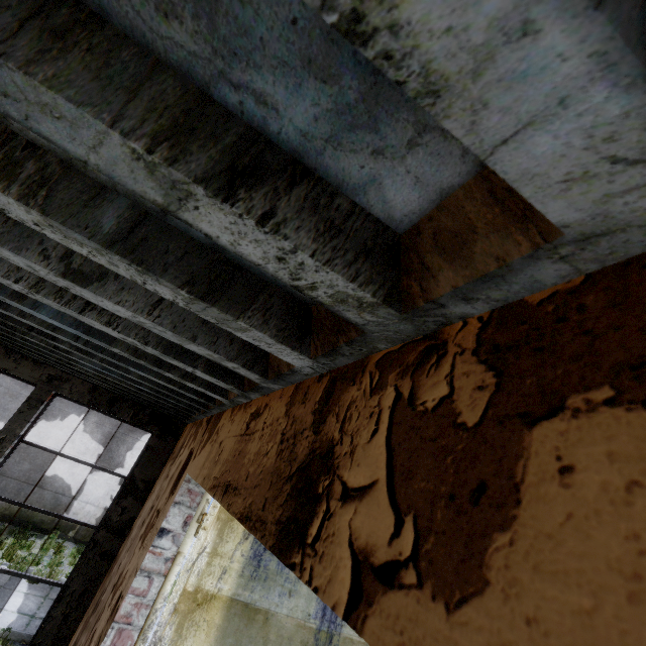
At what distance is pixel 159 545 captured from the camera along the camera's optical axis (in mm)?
2824

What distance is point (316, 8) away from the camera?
1.16 feet

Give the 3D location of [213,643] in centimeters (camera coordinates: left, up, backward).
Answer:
(92, -270, -272)

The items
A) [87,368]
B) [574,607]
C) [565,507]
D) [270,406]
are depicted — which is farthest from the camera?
[87,368]

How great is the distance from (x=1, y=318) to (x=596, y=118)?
13.3ft

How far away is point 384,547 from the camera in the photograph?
60 centimetres

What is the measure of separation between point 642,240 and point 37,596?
12.8 meters

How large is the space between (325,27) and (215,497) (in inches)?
78.8

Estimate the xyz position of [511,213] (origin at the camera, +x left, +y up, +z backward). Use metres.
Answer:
(-0.32, 0.19, -0.55)

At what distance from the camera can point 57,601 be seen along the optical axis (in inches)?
183

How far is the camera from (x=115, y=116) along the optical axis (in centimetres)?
60

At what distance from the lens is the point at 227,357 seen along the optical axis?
1.60 m

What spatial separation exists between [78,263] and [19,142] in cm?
56

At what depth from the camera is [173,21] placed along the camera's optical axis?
0.56 metres

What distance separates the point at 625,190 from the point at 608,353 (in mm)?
209

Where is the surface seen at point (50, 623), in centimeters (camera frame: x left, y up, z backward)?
(385, -425, -457)

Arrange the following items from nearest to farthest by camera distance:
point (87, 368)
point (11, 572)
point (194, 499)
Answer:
1. point (194, 499)
2. point (87, 368)
3. point (11, 572)

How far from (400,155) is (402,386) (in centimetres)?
51

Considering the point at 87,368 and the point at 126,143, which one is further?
the point at 87,368

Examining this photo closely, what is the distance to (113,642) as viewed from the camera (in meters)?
2.52

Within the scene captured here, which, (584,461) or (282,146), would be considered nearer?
(584,461)

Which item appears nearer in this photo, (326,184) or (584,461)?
(584,461)

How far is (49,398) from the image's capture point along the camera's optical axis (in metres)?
5.38
